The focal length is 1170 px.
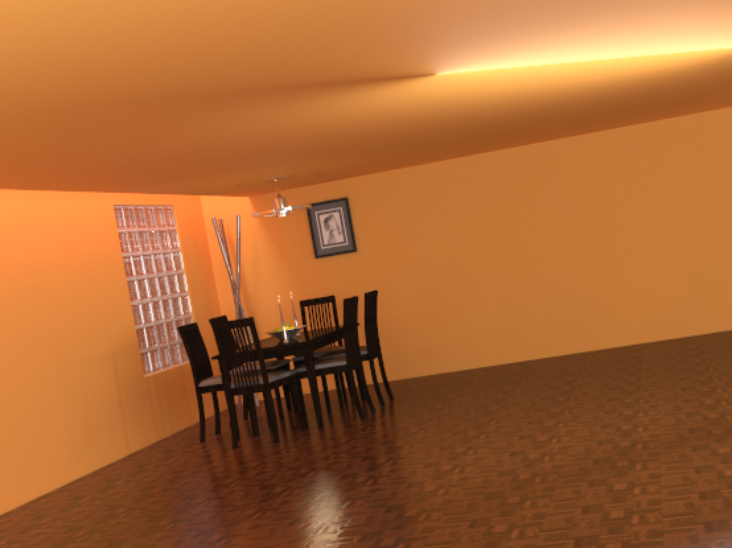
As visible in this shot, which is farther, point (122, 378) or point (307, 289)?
point (307, 289)

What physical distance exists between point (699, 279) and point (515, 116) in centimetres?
292

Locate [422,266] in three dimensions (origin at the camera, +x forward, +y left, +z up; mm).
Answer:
(9598, -463, 65)

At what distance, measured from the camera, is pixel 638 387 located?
693 centimetres

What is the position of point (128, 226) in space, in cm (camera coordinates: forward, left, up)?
(863, 172, 34)

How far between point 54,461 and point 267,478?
5.49 feet

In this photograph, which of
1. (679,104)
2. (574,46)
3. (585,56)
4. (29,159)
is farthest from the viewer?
(679,104)

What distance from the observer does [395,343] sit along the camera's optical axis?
9.69 meters

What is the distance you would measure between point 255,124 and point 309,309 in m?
3.94

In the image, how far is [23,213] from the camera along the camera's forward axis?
284 inches

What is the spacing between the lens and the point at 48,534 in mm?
5636

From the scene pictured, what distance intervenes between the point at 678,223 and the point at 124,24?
684 cm

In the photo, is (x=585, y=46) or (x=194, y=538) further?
(x=194, y=538)

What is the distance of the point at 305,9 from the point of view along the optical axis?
314 cm

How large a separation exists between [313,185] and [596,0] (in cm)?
622

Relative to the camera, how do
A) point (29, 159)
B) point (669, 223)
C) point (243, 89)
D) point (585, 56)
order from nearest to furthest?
point (243, 89), point (585, 56), point (29, 159), point (669, 223)

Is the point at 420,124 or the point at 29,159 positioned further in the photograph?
the point at 420,124

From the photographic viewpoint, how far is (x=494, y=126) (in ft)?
23.9

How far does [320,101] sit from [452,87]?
2.10ft

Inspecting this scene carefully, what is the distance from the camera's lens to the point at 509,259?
30.9 ft

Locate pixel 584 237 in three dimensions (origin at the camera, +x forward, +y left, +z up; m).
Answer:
(9.27, -1.74, 0.29)

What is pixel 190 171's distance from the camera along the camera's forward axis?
22.7 feet

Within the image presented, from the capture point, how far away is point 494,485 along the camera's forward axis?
4.92 meters
